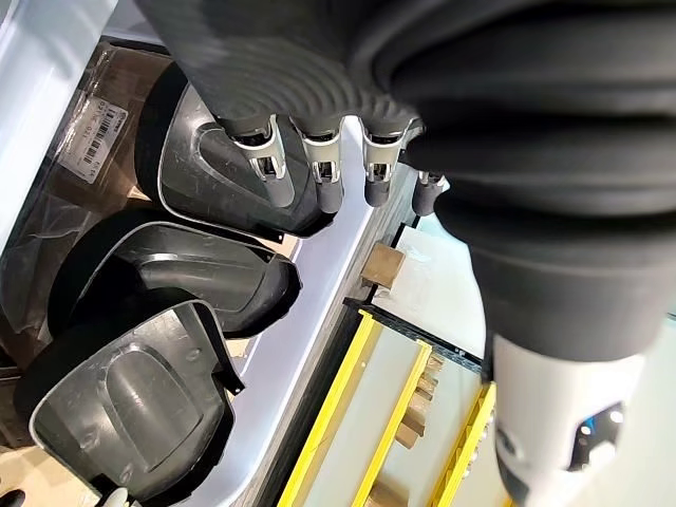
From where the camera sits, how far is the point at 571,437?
62 mm

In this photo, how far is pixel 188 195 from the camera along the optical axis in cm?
30.0

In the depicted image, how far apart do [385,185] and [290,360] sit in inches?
14.55

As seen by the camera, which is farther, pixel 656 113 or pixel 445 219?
pixel 445 219

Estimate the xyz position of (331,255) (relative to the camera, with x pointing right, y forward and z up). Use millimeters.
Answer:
(-21, 481, 26)

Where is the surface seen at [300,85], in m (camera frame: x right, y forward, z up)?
(-0.011, 0.079, 0.045)

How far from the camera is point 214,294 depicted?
36.3 cm

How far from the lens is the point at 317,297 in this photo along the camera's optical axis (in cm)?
48.0

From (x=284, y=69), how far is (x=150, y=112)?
22.6 cm

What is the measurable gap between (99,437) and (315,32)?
1.084 feet

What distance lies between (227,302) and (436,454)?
1.189m

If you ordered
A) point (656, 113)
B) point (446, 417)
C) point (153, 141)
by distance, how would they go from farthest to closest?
point (446, 417) > point (153, 141) > point (656, 113)

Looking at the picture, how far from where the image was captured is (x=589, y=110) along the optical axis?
0.042 meters

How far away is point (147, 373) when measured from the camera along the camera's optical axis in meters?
0.283

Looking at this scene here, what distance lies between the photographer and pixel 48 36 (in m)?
0.133

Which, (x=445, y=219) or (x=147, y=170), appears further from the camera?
(x=147, y=170)

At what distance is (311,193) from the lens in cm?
44.9

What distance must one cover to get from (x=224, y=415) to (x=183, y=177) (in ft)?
0.820

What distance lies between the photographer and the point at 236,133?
11.9 centimetres

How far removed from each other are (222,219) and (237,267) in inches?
2.36

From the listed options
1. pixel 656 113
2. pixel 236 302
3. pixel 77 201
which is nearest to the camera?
pixel 656 113

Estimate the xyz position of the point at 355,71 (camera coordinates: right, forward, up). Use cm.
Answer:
(0.2, 6.6, 4.0)

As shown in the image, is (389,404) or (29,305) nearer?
(29,305)
